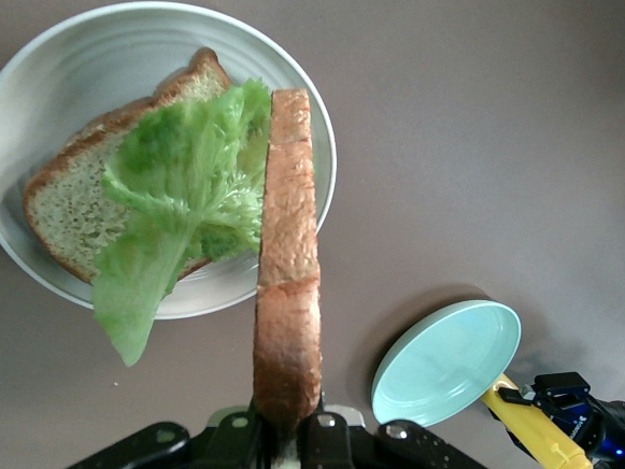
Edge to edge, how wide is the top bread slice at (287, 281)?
roughly 1.7 centimeters
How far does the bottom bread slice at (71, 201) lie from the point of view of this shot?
roughly 22.5 centimeters
